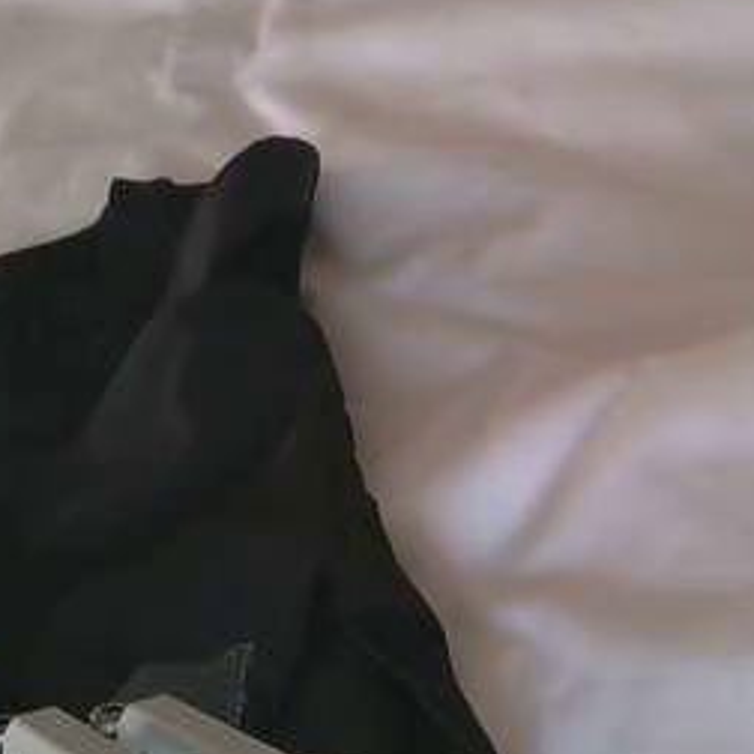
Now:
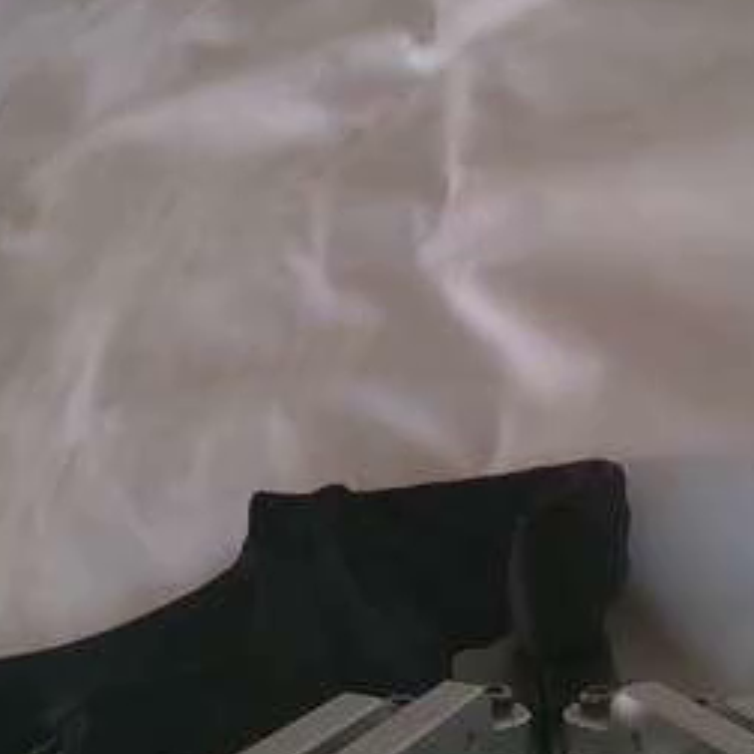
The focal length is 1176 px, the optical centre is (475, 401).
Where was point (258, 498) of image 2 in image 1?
[115, 182]
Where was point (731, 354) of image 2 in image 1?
[394, 121]
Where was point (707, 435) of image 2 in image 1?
[373, 156]
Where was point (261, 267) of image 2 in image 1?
[127, 80]
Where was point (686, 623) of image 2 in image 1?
[343, 234]
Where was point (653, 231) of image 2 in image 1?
[370, 64]
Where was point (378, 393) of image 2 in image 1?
[196, 144]
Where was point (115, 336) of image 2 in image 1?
[12, 118]
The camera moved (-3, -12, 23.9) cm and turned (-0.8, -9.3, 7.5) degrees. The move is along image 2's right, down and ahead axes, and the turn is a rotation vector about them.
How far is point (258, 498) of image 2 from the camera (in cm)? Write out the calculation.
Same point in image 1: (115, 182)
Lens distortion: small
With the camera's turn undone = (115, 182) rotated by (0.8, 9.3, -7.5) degrees = (289, 208)
Shift in y = 208 - 498 = -290 px
Pixels from centre = 208 - 401 = -193 px
Depth = (focal length · move down - pixels from centre · move ahead) / shift = (1176 · (-12) - (-193) · 23.9) / (-290) = (-14112 - (-4612.7)) / (-290) = -9499.3 / (-290) = 32.8 cm
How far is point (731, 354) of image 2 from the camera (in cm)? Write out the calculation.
Same point in image 1: (394, 121)
Lens distortion: small
With the camera's turn undone = (394, 121) rotated by (0.8, 9.3, -7.5) degrees = (548, 104)
Shift in y = 104 - 354 = -250 px
Pixels from centre = 104 - 401 = -297 px
Depth = (focal length · move down - pixels from centre · move ahead) / shift = (1176 · (-12) - (-297) · 23.9) / (-250) = (-14112 - (-7098.3)) / (-250) = -7013.7 / (-250) = 28.1 cm
